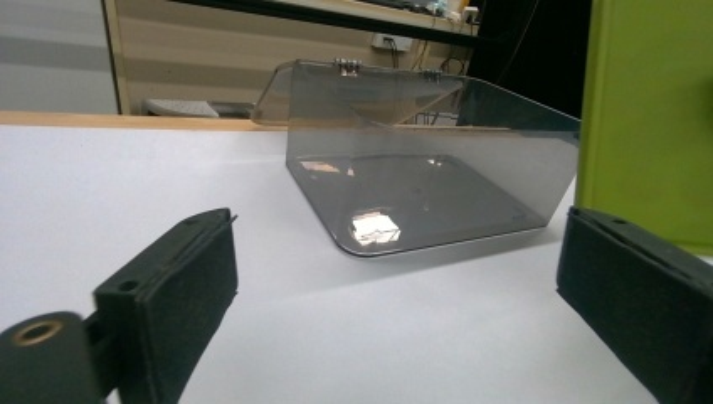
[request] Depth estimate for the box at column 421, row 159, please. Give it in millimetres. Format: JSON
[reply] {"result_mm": 231}
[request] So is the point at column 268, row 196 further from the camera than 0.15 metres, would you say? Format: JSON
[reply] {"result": true}
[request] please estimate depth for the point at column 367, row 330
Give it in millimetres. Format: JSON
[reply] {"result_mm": 203}
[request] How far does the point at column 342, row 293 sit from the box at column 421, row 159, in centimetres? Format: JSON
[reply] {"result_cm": 9.7}
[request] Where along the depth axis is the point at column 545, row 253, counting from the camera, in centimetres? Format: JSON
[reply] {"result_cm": 30.7}
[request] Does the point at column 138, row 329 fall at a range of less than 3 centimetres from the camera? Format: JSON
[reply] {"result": false}
